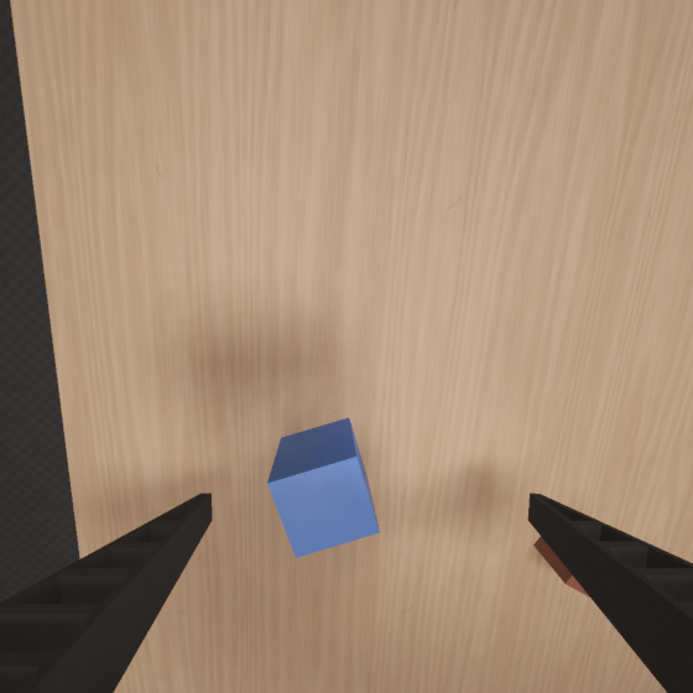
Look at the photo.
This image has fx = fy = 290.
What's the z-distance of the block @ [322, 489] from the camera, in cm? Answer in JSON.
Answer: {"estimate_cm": 9.8}
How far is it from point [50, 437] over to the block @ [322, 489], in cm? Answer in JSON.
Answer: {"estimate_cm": 107.8}
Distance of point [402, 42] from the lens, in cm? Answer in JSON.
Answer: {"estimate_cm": 10.2}
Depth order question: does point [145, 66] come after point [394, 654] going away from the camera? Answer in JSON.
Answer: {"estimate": false}
